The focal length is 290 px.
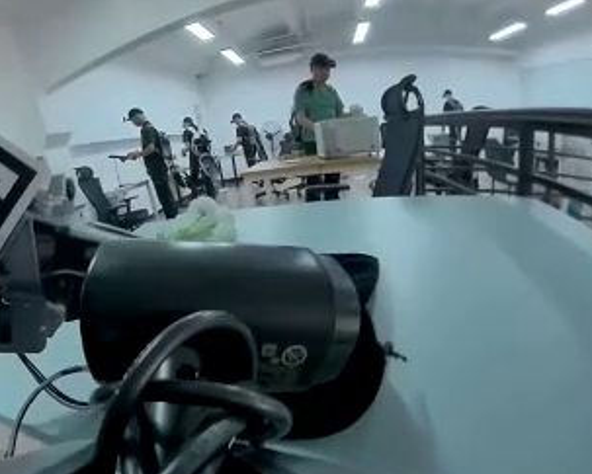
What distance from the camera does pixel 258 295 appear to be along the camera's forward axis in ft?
0.366

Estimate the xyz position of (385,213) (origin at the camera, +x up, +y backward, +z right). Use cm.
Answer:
(5.5, -72.2, 20.4)

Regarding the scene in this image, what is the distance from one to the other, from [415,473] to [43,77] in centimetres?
402.2

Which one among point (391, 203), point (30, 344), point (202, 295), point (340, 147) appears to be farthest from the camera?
point (340, 147)

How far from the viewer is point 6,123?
6.738 feet

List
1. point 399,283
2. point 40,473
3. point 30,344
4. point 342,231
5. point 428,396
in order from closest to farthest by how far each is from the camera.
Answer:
point 40,473, point 30,344, point 428,396, point 399,283, point 342,231

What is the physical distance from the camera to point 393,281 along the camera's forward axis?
0.408 meters

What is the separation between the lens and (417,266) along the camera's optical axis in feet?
1.482

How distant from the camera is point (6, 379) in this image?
200 millimetres

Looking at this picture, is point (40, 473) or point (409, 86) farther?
point (409, 86)

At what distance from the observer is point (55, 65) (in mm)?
2336

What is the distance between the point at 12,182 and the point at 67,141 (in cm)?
377.3

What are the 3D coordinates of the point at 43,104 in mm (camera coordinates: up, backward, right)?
(1790, -2595, -2730)

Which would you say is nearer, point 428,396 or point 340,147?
point 428,396

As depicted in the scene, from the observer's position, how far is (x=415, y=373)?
248 millimetres

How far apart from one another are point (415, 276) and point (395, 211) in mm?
334

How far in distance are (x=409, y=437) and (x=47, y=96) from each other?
4.263 m

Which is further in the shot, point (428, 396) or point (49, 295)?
point (428, 396)

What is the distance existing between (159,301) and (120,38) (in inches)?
127.64

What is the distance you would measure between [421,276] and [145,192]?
4.449 metres

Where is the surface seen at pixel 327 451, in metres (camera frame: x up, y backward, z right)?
(-0.139, -0.175, 0.032)

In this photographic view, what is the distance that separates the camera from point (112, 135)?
3807 mm

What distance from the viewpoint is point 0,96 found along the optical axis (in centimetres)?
198.4
